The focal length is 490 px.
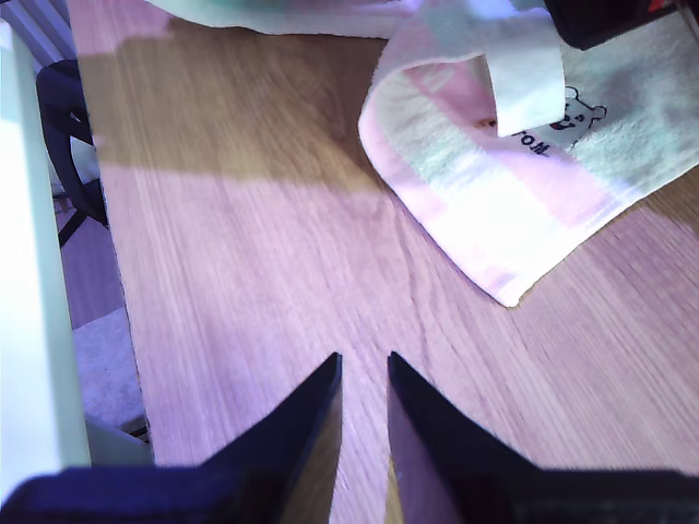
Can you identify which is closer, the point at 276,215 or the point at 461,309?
the point at 461,309

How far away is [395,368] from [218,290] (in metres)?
0.109

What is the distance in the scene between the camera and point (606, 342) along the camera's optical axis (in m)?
0.172

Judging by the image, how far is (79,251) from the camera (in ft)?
3.934

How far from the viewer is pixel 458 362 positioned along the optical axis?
0.177m

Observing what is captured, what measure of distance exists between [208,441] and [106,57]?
23.1 centimetres

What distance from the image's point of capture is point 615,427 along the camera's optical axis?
0.160 m

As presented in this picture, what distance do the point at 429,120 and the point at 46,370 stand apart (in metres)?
0.196

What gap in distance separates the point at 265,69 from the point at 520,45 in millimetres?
132

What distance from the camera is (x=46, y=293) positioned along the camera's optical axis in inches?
8.84

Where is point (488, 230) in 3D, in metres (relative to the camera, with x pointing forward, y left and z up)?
(0.198, -0.053, 0.014)

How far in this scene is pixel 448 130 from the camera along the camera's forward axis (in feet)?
0.741

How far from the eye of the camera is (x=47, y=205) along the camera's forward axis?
10.33 inches

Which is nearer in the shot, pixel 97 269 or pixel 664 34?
pixel 664 34

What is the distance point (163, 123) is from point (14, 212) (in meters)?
0.084

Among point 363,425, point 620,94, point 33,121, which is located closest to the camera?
point 363,425

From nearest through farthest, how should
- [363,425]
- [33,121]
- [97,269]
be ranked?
[363,425] → [33,121] → [97,269]

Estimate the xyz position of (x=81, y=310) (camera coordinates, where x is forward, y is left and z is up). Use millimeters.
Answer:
(1115, 618, -103)

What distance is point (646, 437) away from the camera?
15.7cm

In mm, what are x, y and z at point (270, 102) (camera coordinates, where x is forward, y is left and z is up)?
(251, 44, 82)

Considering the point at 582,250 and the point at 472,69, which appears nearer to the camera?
the point at 582,250

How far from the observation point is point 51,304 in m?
0.225

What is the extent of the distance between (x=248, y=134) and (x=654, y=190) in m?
0.178
